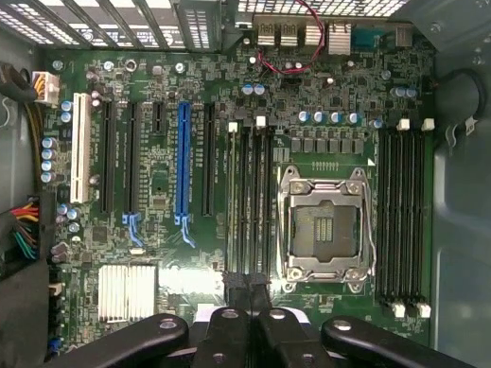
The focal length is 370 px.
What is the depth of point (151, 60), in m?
0.31
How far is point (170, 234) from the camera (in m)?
0.31
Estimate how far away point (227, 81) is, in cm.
31.3
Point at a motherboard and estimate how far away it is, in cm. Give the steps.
Position in the image: (201, 169)
Edge pixels: (56, 193), (431, 186)
Size in pixels = √((431 - 56)² + (193 - 186)²) = 375 px
Actual size ≈ 31.2 cm
Depth = focal length · actual size / size in pixels = 370 · 31.2 / 375 = 30.8 cm
